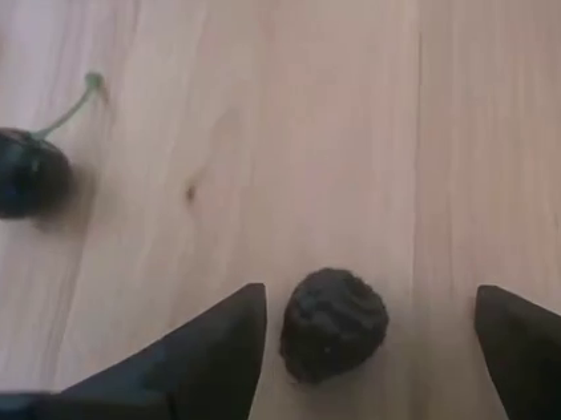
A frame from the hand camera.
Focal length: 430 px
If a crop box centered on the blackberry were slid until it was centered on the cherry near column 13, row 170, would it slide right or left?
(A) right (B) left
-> B
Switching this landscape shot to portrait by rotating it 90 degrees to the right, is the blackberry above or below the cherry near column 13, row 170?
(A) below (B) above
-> A
